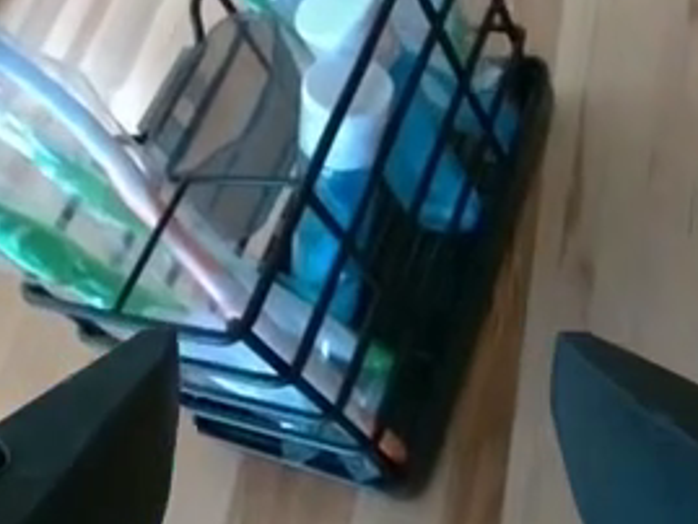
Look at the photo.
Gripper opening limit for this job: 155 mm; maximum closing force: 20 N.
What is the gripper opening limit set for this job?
155 mm

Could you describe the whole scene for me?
A black wire basket stands on a light wood-grain surface, seen close up and slightly blurred. It holds bottles of blue liquid with white caps, a grey rounded item, and long items in clear wrapping, some of them green. Two dark gripper fingers reach in from the lower left and lower right.

Now find how far pixel (x=53, y=341) is from pixel (x=141, y=66). Round it. Say it as you would aloud.
Sixteen centimetres.

how far is it the blue bottle at (x=364, y=151) to the caddy at (x=359, y=229)
Round it. Say it as you would aloud.
Two centimetres.

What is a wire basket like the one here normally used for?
It is used to hold and organise small items in one place.

Compute the depth of pixel (x=53, y=341) in camera coordinates. Round it. Say it as you would aloud.
Thirty-five centimetres.

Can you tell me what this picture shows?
A black wire basket holding small bottles of blue liquid and other items sits on a wooden surface, with dark gripper fingers at the bottom edge.

Tell me which of the blue bottle at (x=364, y=151) and pixel (x=22, y=367) is more distant from the lens.
Pixel (x=22, y=367).

